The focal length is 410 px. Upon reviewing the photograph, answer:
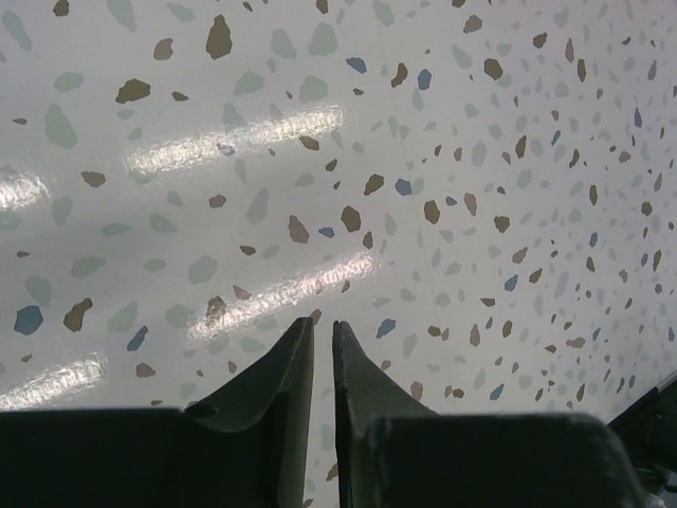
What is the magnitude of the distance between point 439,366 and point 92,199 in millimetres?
279

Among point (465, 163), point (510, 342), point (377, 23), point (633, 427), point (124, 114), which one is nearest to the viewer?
point (124, 114)

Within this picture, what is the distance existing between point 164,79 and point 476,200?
24.5 cm

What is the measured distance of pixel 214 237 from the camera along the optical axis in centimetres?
25.3

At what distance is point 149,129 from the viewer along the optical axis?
0.753ft

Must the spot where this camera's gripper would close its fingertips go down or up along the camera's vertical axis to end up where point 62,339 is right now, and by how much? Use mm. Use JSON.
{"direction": "down", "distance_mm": 20}

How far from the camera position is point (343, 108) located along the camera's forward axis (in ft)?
0.92

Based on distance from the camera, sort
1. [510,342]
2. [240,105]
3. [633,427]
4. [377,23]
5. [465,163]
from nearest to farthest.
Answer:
[240,105], [377,23], [465,163], [510,342], [633,427]

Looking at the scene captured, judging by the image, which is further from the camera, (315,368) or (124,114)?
(315,368)

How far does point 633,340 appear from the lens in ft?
1.56

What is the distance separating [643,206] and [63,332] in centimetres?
54.7

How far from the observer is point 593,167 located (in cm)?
40.7

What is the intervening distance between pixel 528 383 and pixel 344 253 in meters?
0.24

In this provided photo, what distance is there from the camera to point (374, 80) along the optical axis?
0.29m

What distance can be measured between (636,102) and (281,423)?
50.9cm

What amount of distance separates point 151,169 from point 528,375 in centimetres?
37.2

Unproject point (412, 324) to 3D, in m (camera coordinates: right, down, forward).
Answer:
(0.053, 0.053, 0.329)

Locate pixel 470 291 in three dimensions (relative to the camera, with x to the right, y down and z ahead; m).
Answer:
(0.107, 0.029, 0.352)

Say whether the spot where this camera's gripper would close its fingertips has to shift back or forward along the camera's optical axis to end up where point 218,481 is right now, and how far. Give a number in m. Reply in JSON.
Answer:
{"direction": "back", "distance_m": 0.099}

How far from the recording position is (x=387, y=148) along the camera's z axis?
29.9 cm

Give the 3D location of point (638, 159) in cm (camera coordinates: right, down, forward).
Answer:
(31.5, -10.6, 43.9)

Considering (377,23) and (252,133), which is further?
(377,23)

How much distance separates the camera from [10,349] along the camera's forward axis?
21.3cm

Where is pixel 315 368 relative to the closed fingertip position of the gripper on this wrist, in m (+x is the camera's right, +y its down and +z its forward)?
(-0.013, 0.055, 0.147)

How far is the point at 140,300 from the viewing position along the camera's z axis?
0.781 feet

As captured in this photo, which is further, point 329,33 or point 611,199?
point 611,199

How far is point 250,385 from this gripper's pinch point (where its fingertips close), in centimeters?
6.4
